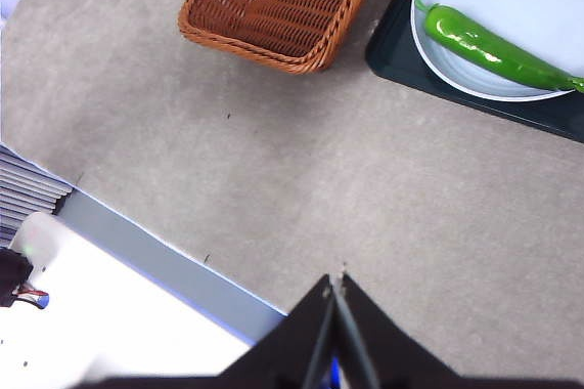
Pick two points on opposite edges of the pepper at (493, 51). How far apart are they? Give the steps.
True size ≈ 13.7 cm
Endpoints: (426, 15), (566, 90)
Size in the image = √((566 − 426)² + (90 − 15)²) = 159 px
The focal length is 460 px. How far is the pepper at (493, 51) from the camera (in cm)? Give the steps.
Distance = focal length × true size / size in the image = 460 × 13.7 / 159 = 39.6 cm
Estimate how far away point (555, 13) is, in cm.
40.1
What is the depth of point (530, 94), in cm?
37.8
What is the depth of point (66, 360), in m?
0.489
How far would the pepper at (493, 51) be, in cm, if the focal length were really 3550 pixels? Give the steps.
Distance = focal length × true size / size in the image = 3550 × 13.7 / 159 = 305.9 cm
